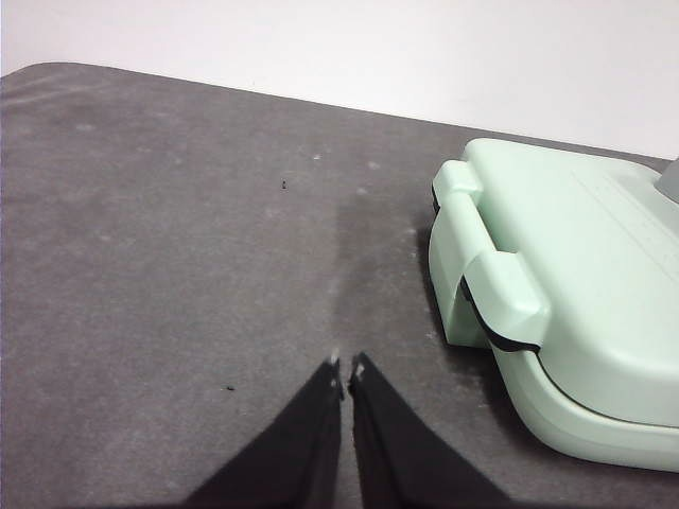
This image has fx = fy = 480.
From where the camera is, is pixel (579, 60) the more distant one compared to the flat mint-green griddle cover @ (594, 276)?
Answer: yes
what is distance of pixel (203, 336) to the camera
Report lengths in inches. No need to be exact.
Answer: ~11 in
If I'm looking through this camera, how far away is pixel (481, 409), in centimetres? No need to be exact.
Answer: ~27 cm
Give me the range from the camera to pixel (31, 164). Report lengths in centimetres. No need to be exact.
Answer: ~41 cm
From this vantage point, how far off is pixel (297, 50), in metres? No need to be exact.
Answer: ~0.65 m
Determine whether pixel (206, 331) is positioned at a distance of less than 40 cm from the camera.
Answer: yes
